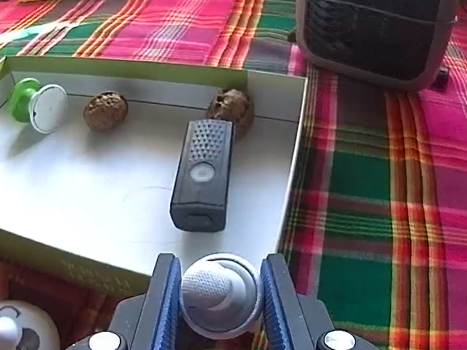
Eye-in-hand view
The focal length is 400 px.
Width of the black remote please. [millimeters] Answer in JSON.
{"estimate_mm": 26}
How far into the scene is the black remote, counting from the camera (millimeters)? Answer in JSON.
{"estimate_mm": 186}
